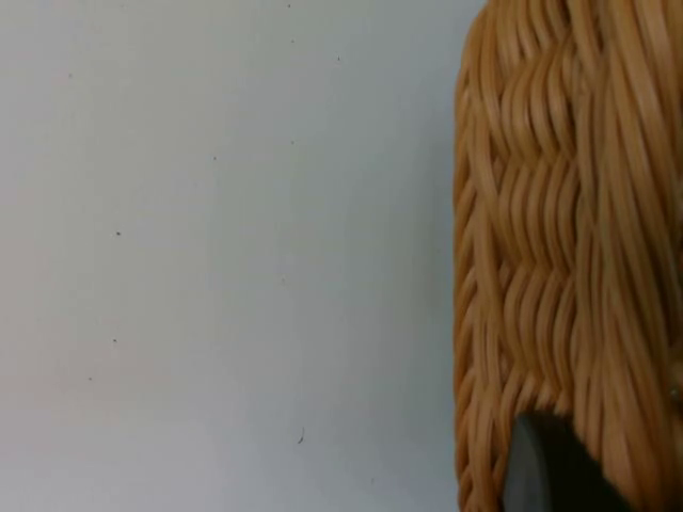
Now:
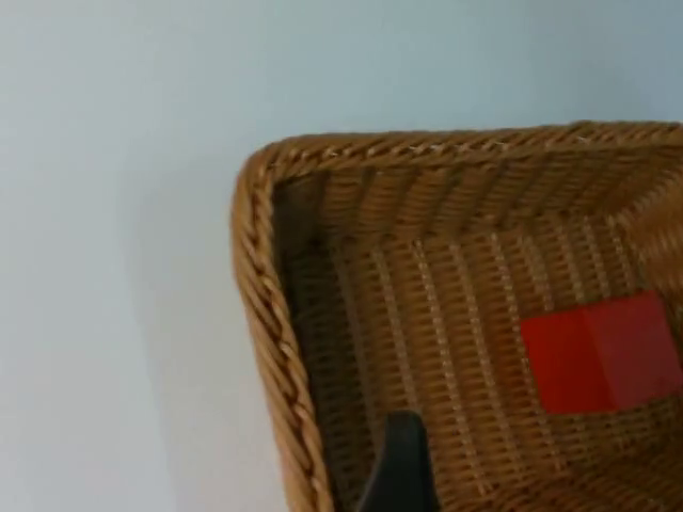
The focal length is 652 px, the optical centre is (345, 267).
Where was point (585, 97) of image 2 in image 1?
out of view
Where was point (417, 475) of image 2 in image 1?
on the gripper
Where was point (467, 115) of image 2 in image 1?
out of view
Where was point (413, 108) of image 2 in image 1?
out of view
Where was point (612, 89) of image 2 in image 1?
out of view
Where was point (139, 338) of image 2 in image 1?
out of view
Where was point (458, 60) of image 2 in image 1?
out of view
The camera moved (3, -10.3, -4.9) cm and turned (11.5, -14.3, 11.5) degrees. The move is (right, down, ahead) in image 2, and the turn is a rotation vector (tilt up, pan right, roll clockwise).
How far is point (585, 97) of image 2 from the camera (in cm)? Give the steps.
Same point in image 1: out of view, so can't triangulate
Estimated depth ≈ 41.5 cm
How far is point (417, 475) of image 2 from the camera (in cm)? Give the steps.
Same point in image 1: it moves with the camera, so can't triangulate
Estimated depth ≈ 9.1 cm
